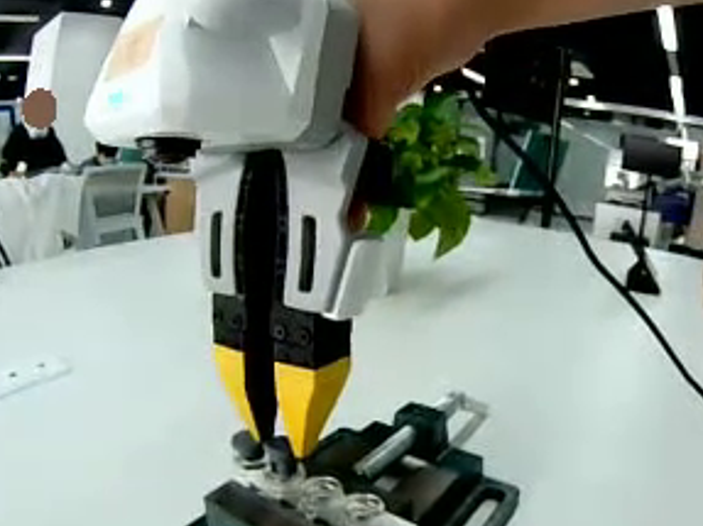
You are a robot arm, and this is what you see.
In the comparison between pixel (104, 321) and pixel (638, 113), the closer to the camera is pixel (104, 321).
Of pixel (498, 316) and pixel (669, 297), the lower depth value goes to pixel (498, 316).
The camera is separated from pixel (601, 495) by 28.3 cm.
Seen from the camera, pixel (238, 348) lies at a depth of 21.7 cm.
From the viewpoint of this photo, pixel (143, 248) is 109.5 cm away.
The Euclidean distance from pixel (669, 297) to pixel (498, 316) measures 44.6 cm.
